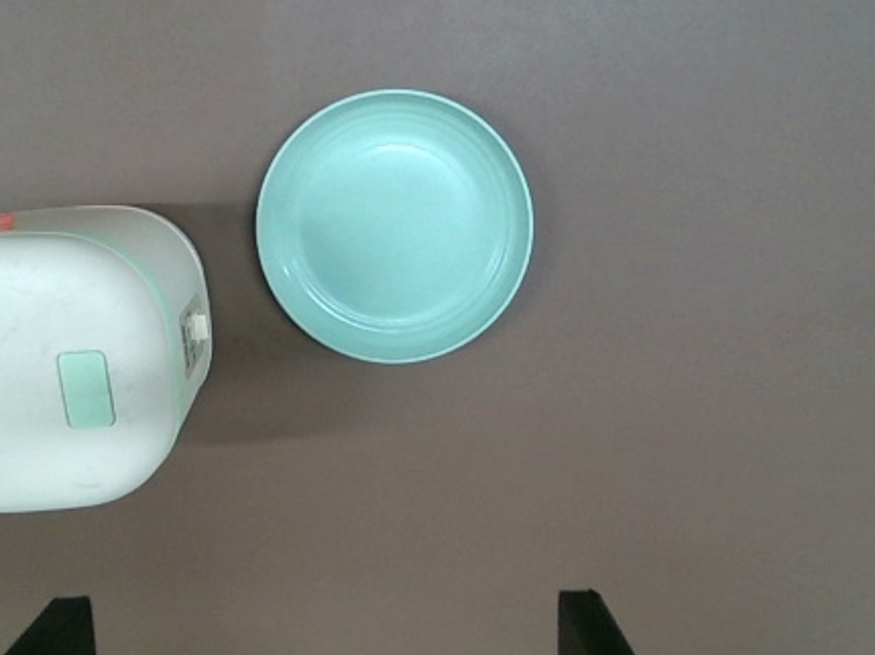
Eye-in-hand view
For the plate located at (395, 206), the width is 7.8 in.
Relative to the camera, the pale green button located at (82, 369) sits at a depth of 16.6 in.
